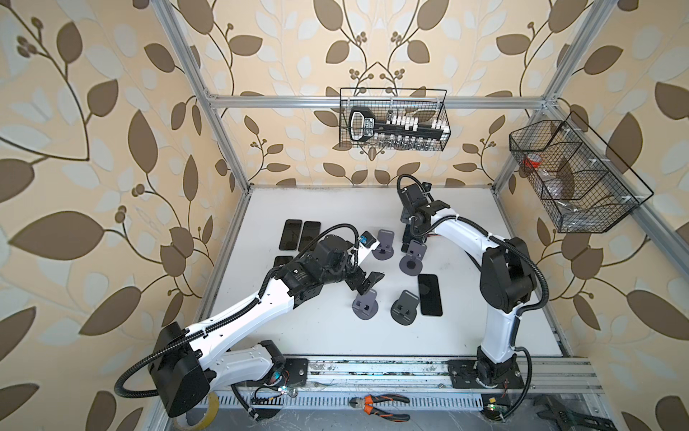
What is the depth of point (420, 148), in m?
0.907
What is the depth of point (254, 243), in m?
1.041
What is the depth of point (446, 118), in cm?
87.8
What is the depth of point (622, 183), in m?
0.651
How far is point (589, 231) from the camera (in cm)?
77.6
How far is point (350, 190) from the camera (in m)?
1.230
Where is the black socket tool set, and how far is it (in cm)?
(364, 126), 86.2 cm
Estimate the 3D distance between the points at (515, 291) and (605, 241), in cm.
43.2
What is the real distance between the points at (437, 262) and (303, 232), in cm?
53.0
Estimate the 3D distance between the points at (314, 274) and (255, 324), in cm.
15.2
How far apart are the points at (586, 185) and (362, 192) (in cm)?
78.1
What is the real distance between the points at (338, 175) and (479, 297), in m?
0.822
